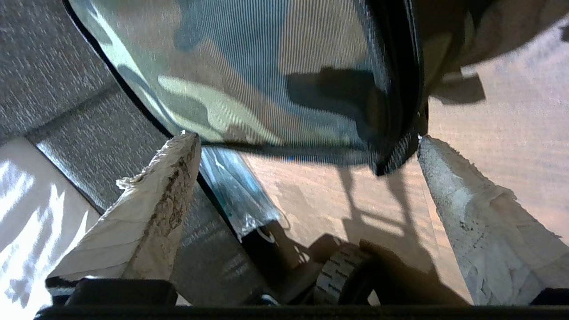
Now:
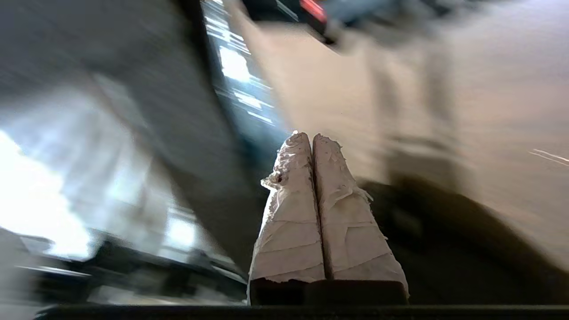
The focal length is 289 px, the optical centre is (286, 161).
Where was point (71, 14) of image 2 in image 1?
out of view
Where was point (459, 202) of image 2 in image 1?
[429, 282]
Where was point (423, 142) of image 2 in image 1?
[385, 219]
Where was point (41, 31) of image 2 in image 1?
out of view
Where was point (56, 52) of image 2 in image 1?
out of view
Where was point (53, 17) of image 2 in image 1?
out of view
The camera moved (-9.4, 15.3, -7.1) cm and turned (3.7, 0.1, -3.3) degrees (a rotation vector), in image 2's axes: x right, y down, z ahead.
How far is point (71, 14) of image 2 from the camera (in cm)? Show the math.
Match in image 1: out of view, so can't triangulate
Depth ≈ 53.9 cm
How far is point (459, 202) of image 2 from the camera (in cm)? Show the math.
Match in image 1: (429, 282)
Lens distortion: small
With the camera's turn undone = (429, 282) rotated by (-3.7, -0.1, 3.3) degrees = (425, 313)
Shift in y = 313 - 202 = 111 px
Pixels from centre = 313 - 161 = 152 px
Depth = (focal length × move down - pixels from centre × move ahead) / shift = (289 × 15.3 - 152 × (-7.1)) / 111 = (4421.7 - (-1079.2)) / 111 = 5500.9 / 111 = 49.6 cm
